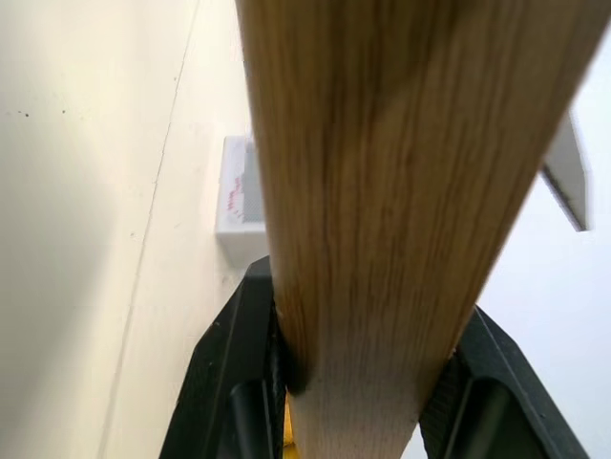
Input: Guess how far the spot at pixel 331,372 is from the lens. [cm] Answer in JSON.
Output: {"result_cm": 7.0}
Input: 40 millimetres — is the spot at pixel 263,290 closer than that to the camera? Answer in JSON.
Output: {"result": false}
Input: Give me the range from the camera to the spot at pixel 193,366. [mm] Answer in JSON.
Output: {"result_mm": 62}
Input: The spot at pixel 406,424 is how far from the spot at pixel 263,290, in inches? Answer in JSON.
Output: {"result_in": 1.8}
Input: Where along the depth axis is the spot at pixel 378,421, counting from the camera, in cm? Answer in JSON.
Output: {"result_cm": 8.1}
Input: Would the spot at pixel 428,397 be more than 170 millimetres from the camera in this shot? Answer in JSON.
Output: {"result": false}
